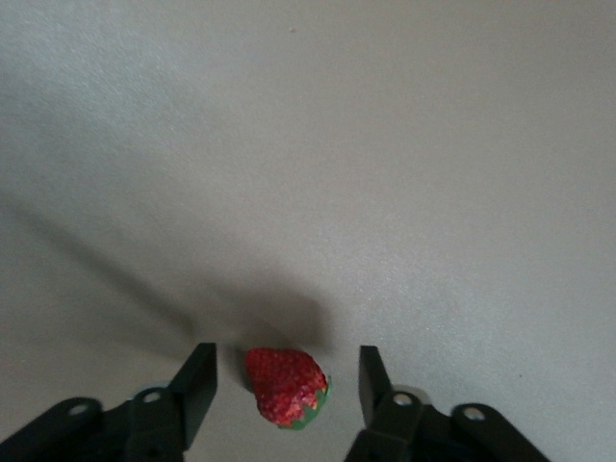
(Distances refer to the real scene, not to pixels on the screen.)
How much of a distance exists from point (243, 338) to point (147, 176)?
0.08m

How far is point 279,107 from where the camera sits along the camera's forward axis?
0.17 metres

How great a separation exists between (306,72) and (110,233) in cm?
11.0

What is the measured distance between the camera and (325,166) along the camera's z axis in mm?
169

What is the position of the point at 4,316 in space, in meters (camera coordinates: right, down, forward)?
(-0.127, 0.033, 0.153)

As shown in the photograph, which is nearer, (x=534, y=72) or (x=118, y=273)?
(x=118, y=273)

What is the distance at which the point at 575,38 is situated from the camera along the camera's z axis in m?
0.18

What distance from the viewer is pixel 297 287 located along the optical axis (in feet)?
0.56

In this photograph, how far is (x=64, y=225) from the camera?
6.07 inches

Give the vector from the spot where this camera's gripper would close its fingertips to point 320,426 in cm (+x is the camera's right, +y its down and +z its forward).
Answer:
(1.5, 2.8, 1.1)

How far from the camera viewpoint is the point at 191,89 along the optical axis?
159 millimetres

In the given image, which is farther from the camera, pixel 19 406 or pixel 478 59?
pixel 478 59

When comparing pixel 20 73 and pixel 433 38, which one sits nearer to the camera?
pixel 20 73

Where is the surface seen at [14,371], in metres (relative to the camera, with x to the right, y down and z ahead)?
(-0.124, 0.057, 0.154)

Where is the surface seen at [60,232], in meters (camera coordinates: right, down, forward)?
(-0.104, -0.001, 0.154)

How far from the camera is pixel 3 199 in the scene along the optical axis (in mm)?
150

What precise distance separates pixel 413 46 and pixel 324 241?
99 millimetres

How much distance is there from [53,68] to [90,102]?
19 mm

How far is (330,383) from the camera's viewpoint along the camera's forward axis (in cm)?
17.4

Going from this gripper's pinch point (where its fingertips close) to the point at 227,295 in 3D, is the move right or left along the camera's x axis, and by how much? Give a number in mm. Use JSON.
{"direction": "left", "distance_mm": 27}

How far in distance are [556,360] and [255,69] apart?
0.21 m

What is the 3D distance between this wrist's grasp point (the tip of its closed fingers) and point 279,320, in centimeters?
2.4

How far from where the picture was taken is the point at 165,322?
0.16 meters

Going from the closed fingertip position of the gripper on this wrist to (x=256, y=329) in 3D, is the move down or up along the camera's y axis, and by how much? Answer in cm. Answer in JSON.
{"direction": "up", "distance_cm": 2.0}

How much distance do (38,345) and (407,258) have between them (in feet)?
0.54
